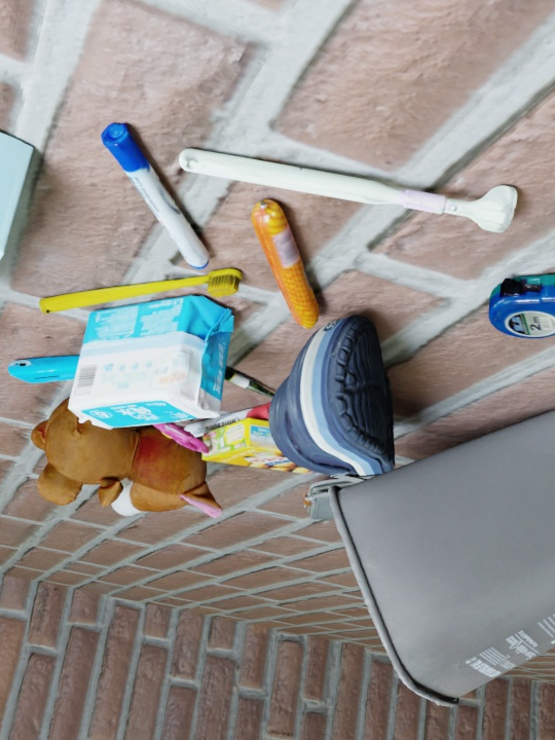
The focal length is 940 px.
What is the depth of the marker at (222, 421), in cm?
97.0
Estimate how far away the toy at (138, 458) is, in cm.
101.6
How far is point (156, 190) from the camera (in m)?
0.575
